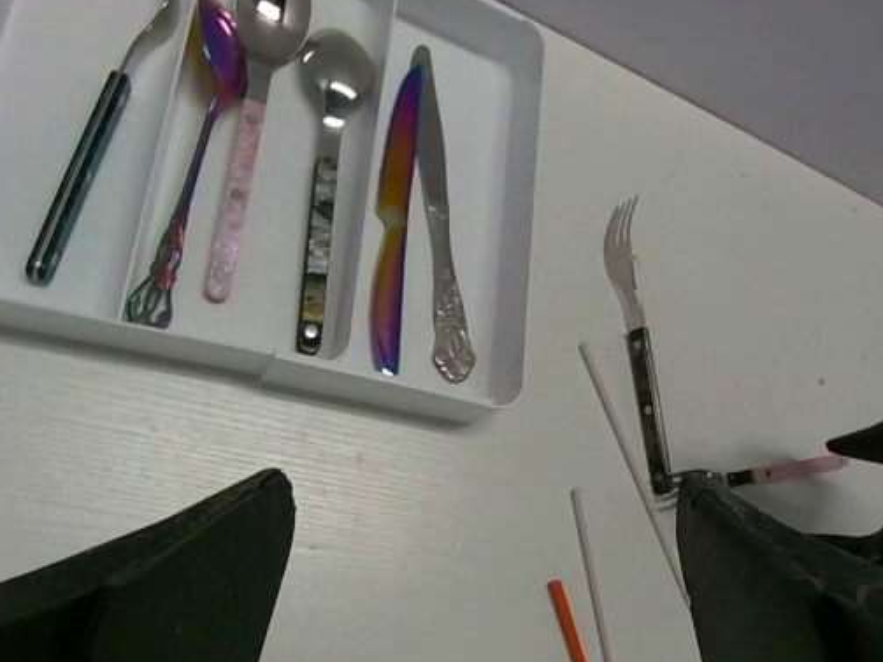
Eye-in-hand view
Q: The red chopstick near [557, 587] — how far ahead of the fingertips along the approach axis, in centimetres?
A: 9.6
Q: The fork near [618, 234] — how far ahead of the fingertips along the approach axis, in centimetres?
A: 33.8
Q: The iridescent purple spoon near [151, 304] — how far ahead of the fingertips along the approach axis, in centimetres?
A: 16.4
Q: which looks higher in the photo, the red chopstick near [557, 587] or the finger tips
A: the finger tips
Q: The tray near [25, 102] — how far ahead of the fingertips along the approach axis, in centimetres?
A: 23.9
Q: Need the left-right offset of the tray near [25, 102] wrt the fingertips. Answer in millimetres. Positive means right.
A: -228
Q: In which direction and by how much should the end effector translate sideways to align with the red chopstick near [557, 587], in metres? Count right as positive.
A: 0.035
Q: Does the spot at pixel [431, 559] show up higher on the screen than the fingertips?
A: no
